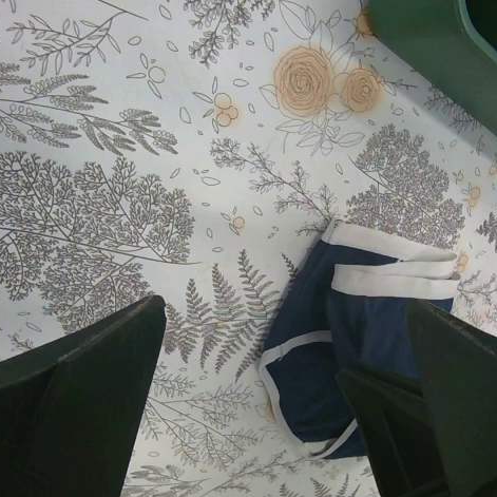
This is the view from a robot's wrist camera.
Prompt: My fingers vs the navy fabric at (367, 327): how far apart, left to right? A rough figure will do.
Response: It comes to 6 centimetres right.

